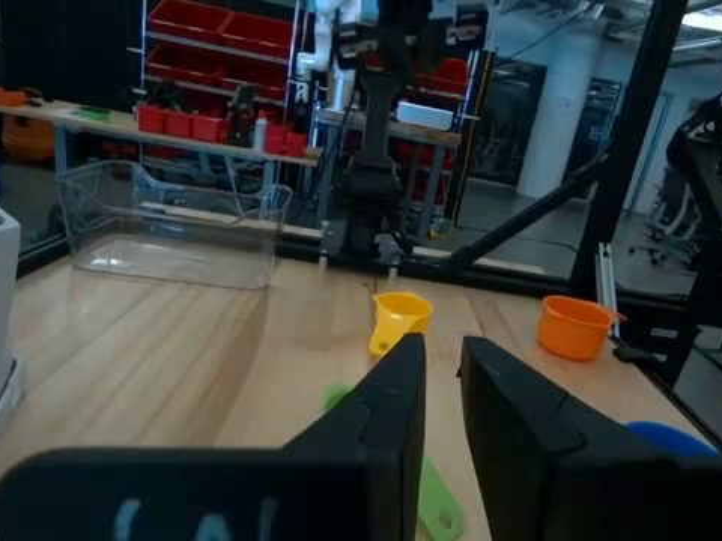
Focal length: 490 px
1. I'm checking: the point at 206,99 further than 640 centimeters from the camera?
No.
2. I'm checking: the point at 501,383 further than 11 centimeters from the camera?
No.
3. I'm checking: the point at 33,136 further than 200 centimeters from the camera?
Yes.
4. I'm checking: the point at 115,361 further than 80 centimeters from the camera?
No.
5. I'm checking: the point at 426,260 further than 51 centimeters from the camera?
Yes.
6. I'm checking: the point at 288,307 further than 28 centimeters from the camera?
Yes.
